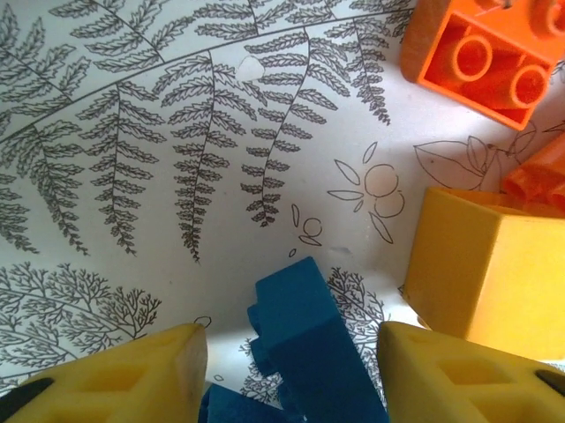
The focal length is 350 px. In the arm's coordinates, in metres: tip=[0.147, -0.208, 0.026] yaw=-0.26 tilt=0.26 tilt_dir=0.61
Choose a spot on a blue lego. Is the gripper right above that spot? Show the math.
Blue lego: pixel (305, 344)
Going straight down, the gripper lands at: (292, 337)
Error right in the image: about 0.002 m
Error up in the image: about 0.006 m (as if seen from straight overhead; perspective puts the point's pixel below the landing spot)
Image right, in the arm's axes = (cos(yaw), sin(yaw)) = (cos(-0.26), sin(-0.26)) = (0.966, -0.257)
Image up, in the arm's axes = (-sin(yaw), cos(yaw)) = (0.257, 0.966)
Move = error right * image right + error up * image up = 0.002 * (0.966, -0.257) + 0.006 * (0.257, 0.966) = (0.003, 0.005) m
New position = tip + move = (0.147, -0.208) + (0.003, 0.005) = (0.150, -0.203) m
Distance to move = sqrt(0.003^2 + 0.005^2) = 0.006 m
Lined up (within 0.02 m)? 0.006 < 0.02, so yes
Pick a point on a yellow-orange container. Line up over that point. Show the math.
Yellow-orange container: pixel (485, 279)
Going straight down, the gripper lands at: (292, 337)
Error right in the image: about 0.046 m
Error up in the image: about 0.019 m
Image right, in the arm's axes = (cos(yaw), sin(yaw)) = (cos(-0.26), sin(-0.26)) = (0.966, -0.257)
Image up, in the arm's axes = (-sin(yaw), cos(yaw)) = (0.257, 0.966)
Move = error right * image right + error up * image up = 0.046 * (0.966, -0.257) + 0.019 * (0.257, 0.966) = (0.049, 0.007) m
New position = tip + move = (0.147, -0.208) + (0.049, 0.007) = (0.196, -0.201) m
Distance to move = sqrt(0.049^2 + 0.007^2) = 0.049 m
Already lined up (within 0.02 m)? 0.049 >= 0.02, so no
